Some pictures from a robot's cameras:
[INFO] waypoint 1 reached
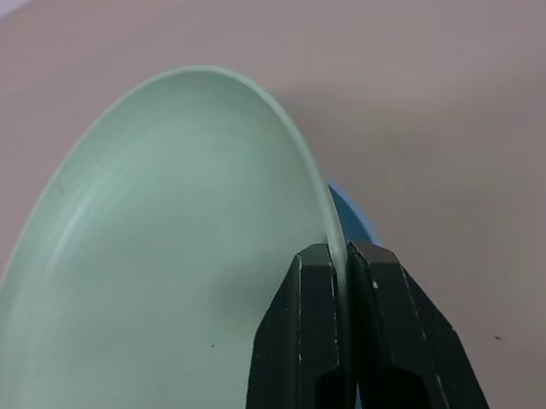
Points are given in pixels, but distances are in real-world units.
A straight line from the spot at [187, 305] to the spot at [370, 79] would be 147mm long.
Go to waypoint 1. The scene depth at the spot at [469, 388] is 60mm.
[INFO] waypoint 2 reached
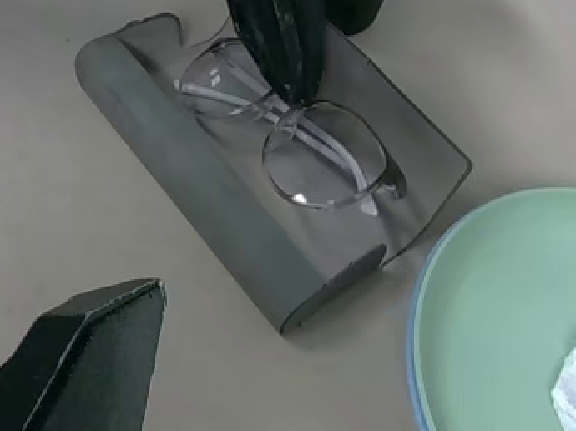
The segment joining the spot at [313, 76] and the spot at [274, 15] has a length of 37mm.
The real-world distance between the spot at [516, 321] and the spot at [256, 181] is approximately 126mm.
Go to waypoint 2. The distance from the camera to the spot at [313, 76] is 287mm.
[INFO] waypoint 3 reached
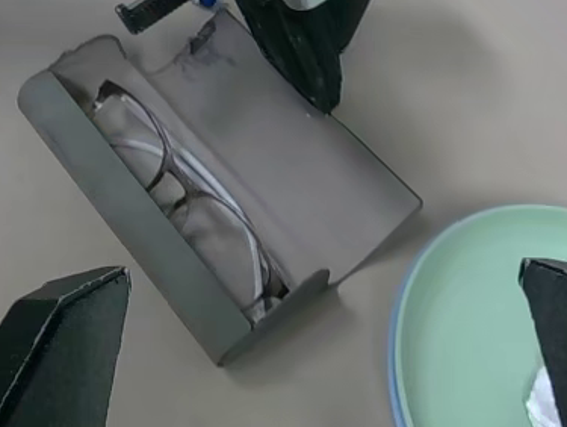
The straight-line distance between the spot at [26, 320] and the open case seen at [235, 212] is 182mm.
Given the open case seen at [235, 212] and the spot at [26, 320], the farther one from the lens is the open case seen at [235, 212].
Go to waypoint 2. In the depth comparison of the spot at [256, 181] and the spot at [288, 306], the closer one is the spot at [288, 306].
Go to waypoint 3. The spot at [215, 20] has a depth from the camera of 301mm.
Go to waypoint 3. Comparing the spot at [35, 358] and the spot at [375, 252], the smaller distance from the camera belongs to the spot at [35, 358].
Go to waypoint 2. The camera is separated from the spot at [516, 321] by 270mm.
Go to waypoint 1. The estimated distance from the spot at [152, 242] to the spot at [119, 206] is 33mm.
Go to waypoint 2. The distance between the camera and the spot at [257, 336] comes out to 254mm.
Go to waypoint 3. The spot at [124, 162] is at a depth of 258mm.
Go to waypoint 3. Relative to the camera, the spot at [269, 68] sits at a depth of 294mm.
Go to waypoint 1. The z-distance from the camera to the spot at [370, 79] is 212mm.
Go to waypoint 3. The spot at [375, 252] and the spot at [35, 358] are 214mm apart.
